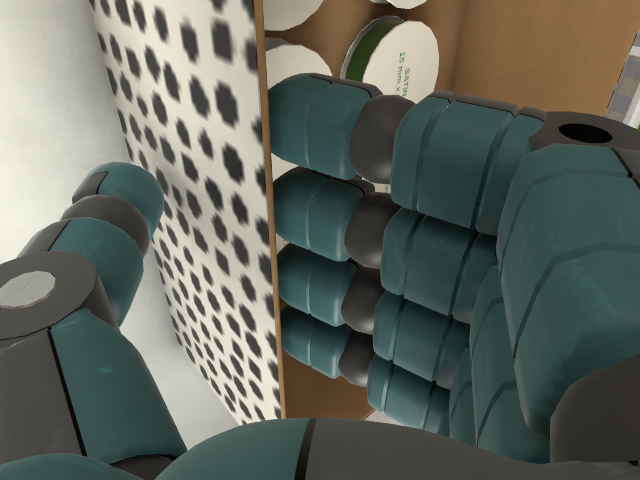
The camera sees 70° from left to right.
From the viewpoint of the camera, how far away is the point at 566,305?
56 millimetres

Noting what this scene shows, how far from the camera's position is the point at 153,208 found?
0.164 m

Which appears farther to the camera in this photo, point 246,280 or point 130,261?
point 246,280

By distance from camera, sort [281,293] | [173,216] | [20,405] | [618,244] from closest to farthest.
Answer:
[618,244] < [20,405] < [281,293] < [173,216]

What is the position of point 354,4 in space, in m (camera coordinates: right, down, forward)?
(0.019, -0.133, 0.256)

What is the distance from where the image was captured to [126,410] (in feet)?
0.284

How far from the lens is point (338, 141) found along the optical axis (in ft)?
0.369

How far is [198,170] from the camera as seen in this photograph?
0.513 feet

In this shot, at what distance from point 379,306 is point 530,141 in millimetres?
65

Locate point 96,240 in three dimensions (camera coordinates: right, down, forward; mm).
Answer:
(-64, 0, 130)

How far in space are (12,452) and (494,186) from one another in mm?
103

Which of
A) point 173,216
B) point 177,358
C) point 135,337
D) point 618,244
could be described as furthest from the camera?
point 177,358

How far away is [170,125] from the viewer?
0.526 ft

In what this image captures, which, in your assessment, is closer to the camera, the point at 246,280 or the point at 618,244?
the point at 618,244

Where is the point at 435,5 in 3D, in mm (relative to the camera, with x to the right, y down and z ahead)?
(76, -155, 300)

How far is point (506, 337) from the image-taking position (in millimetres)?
87

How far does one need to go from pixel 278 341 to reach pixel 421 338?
2.20 inches

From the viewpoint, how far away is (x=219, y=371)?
24.0 cm

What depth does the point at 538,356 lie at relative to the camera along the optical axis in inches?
2.41

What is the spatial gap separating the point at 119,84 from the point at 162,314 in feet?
0.461

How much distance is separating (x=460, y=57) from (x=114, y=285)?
0.303 meters

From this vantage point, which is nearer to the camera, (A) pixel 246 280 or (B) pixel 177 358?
(A) pixel 246 280

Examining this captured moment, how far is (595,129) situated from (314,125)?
2.52 inches
